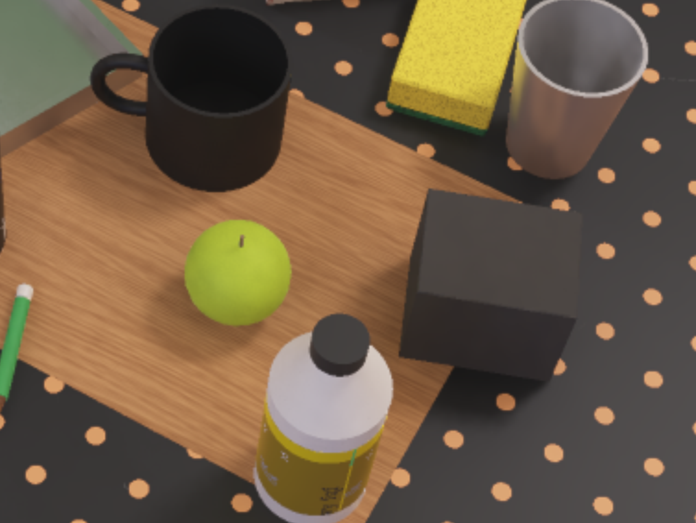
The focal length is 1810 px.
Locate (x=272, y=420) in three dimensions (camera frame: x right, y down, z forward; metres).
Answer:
(-0.040, 0.085, 0.965)

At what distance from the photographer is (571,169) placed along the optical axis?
1.183 metres

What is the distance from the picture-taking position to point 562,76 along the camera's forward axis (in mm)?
1192

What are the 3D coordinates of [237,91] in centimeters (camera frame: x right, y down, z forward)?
(-7.3, -11.3, 119.4)

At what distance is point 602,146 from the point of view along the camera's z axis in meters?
1.210

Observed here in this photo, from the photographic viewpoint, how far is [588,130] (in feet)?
3.729

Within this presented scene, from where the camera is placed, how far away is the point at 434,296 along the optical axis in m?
1.041

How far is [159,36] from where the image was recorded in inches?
43.98

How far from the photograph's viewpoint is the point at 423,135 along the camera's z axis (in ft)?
3.929

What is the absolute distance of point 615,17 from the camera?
1.142 meters

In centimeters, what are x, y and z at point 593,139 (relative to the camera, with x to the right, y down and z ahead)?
(15.5, -7.7, 115.4)

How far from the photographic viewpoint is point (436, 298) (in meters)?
1.043
